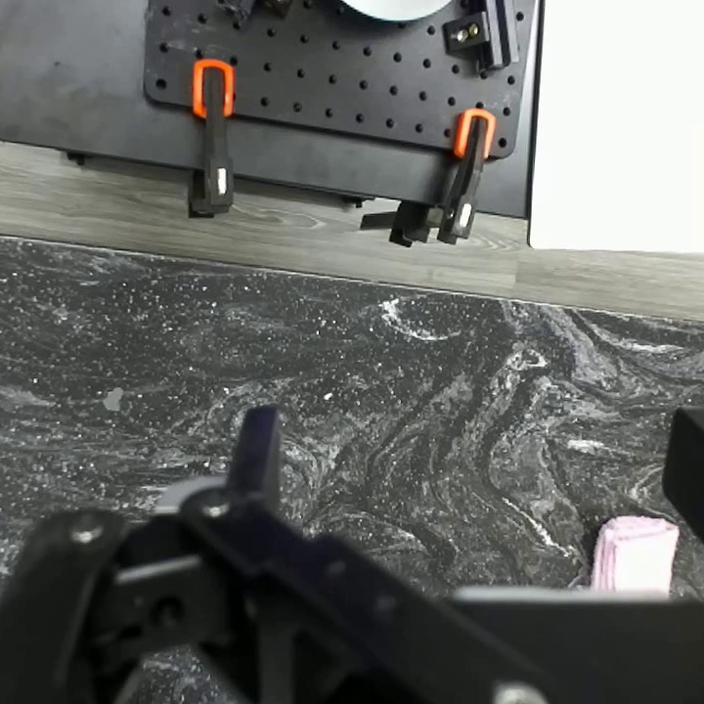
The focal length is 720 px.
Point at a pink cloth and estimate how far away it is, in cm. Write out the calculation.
Position in the image: (638, 541)
Edge pixels: (595, 550), (673, 558)
Size in pixels = √((673 − 595)² + (558 − 550)²) = 78 px
True size ≈ 7.1 cm
Distance from the camera = focal length × true size ÷ size in pixels = 720 × 7.1 ÷ 78 = 65.5 cm
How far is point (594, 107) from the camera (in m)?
0.628
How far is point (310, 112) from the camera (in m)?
0.545
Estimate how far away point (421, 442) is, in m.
0.564
